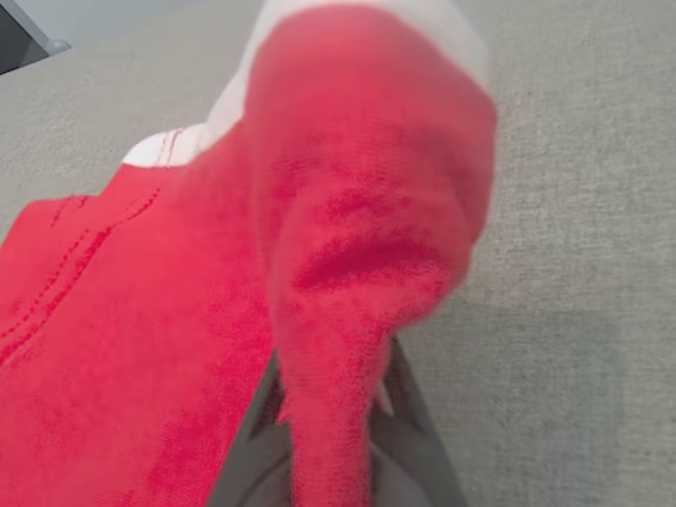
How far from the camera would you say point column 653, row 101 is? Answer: 180 millimetres
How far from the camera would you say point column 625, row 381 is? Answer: 138 millimetres
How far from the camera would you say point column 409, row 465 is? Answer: 70 millimetres
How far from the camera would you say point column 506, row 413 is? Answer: 145 millimetres
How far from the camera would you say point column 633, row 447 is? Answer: 130 millimetres
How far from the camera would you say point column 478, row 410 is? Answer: 148 millimetres
